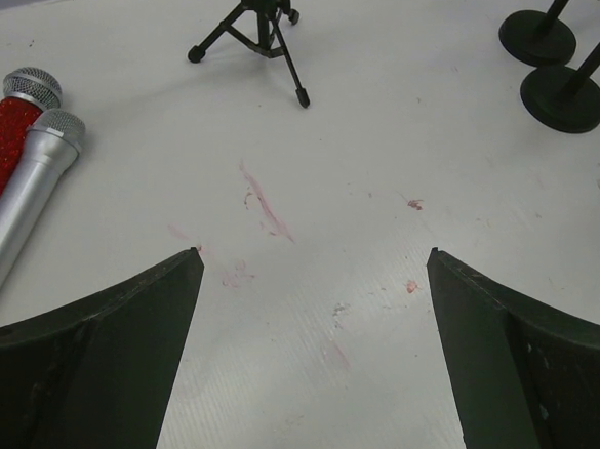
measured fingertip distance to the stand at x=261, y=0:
38.2 cm
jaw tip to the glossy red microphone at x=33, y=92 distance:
41.7 cm
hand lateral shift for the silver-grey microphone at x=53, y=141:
26.0 cm to the left
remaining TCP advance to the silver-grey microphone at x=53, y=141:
21.5 cm
